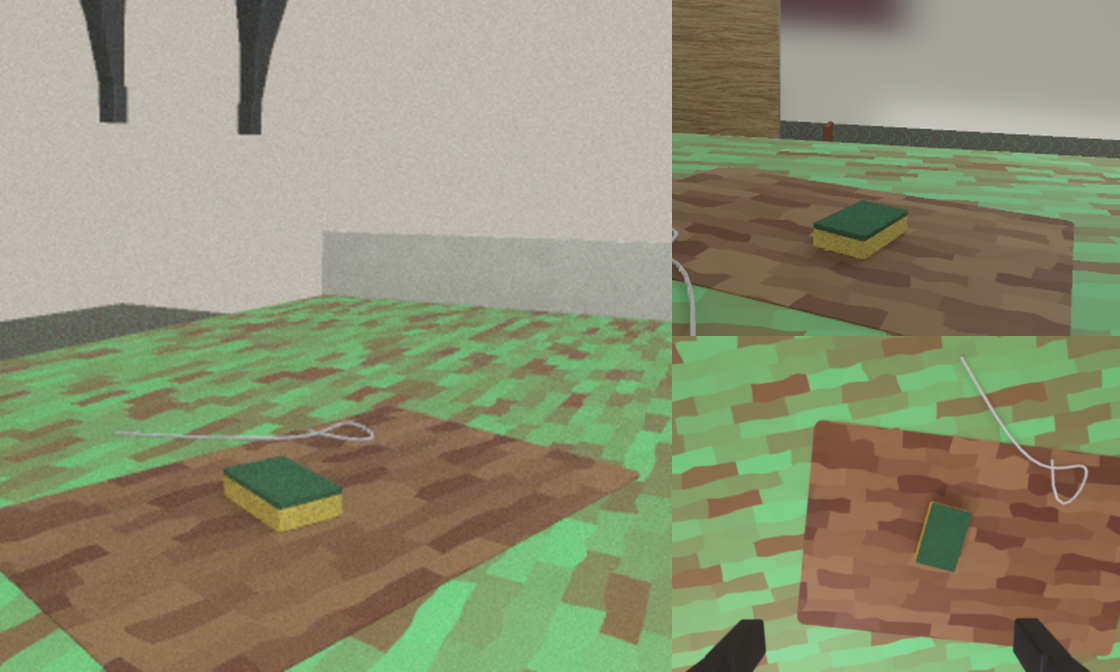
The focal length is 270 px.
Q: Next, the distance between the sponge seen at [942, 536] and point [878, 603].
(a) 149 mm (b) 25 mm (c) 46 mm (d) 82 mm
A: (a) 149 mm
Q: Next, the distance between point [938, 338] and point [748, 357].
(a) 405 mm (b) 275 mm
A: (b) 275 mm
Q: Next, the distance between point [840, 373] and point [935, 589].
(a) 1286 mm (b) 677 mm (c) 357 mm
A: (c) 357 mm
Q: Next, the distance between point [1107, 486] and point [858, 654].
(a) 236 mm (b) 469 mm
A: (b) 469 mm
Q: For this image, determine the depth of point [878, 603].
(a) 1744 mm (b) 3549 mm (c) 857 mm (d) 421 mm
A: (d) 421 mm
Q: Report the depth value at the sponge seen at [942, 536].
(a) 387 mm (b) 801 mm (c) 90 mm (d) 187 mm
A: (a) 387 mm
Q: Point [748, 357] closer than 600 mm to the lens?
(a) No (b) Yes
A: (b) Yes
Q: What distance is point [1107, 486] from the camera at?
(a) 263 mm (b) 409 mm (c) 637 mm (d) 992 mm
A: (b) 409 mm
